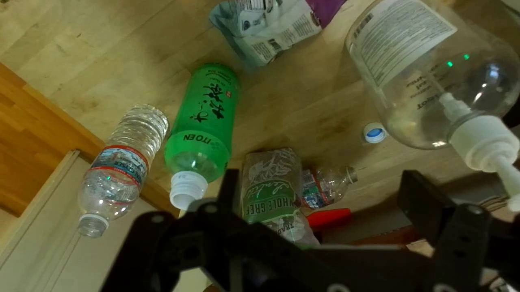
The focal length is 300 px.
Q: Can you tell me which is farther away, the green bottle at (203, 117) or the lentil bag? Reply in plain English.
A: It would be the lentil bag.
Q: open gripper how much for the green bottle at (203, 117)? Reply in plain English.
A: Best guess: 6.1cm.
